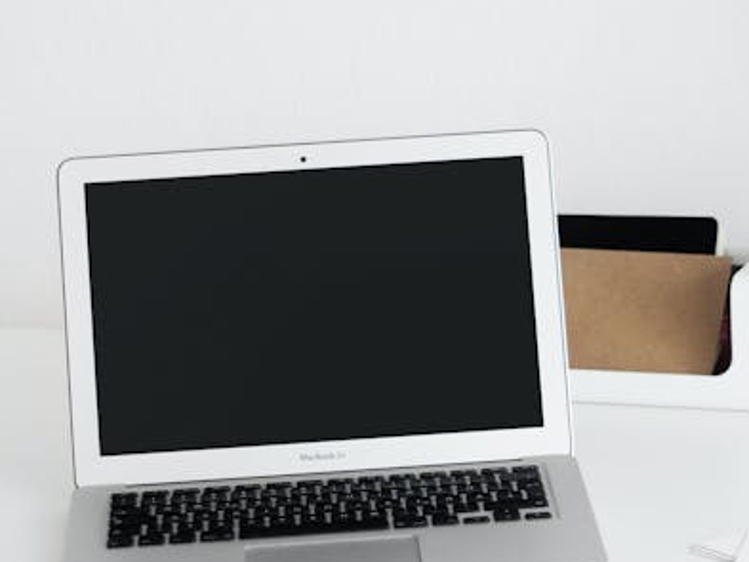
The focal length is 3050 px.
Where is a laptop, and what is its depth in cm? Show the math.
Position in the image: (315, 372)
Edges: (71, 383), (563, 357)
Apparent size = √((563 − 71)² + (383 − 357)²) = 493 px
Physical size ≈ 31.6 cm
Distance = focal length × physical size ÷ apparent size = 3050 × 31.6 ÷ 493 = 195.5 cm
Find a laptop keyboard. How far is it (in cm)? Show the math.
Position in the image: (324, 505)
Edges: (111, 521), (546, 494)
Apparent size = √((546 − 111)² + (521 − 494)²) = 436 px
Physical size ≈ 27.4 cm
Distance = focal length × physical size ÷ apparent size = 3050 × 27.4 ÷ 436 = 191.7 cm
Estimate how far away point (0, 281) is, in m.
2.417
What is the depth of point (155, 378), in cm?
195.6
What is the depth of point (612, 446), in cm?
203.4
